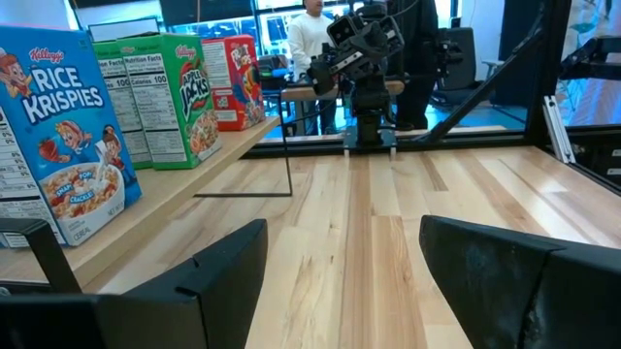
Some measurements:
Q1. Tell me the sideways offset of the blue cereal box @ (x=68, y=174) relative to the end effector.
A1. Left by 15.7 cm

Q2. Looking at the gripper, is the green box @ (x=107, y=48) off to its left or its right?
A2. Left

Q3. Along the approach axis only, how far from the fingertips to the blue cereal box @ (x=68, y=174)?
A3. 7.7 cm

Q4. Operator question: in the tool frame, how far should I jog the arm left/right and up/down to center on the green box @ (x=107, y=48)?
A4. Left by 19.2 cm / up by 6.9 cm

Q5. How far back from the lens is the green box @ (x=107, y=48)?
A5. 27.3 cm

